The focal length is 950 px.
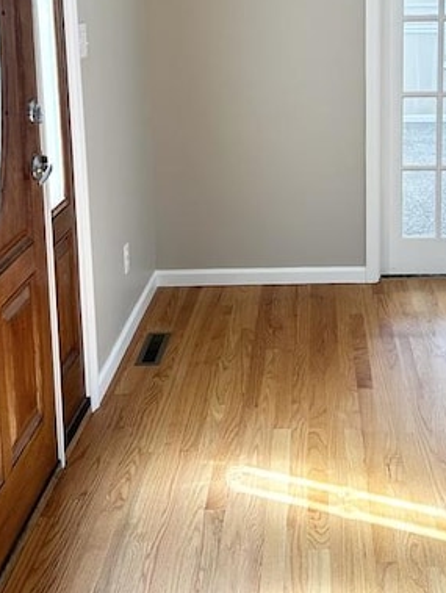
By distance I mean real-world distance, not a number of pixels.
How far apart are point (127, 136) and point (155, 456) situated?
1.49m

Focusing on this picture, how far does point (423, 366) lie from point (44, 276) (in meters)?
1.56

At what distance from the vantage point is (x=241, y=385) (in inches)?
143

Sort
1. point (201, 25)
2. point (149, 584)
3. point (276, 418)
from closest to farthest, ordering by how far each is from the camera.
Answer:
point (149, 584) → point (276, 418) → point (201, 25)

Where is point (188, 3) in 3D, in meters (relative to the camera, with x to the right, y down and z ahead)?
(-0.16, -1.34, 4.29)

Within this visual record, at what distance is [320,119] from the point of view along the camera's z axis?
440 cm

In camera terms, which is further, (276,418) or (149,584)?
(276,418)

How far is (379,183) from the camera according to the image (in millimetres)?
4514

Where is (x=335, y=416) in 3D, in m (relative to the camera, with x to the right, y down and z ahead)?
(0.39, 0.41, 3.35)

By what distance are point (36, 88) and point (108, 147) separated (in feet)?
3.19

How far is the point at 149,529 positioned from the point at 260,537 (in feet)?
1.02

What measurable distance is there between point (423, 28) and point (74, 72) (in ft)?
6.18

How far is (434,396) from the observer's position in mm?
3460

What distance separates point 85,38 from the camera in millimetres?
3350

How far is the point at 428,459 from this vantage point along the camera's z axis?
304cm

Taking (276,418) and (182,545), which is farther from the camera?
(276,418)

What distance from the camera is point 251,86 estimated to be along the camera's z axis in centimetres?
438

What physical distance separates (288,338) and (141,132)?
3.82 feet

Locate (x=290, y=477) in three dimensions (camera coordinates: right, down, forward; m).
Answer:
(0.21, 0.55, 2.99)

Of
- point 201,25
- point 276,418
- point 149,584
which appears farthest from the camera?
point 201,25

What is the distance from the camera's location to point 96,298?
11.7 feet

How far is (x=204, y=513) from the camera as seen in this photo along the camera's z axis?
2.84m

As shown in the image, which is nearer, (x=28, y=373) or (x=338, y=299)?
(x=28, y=373)
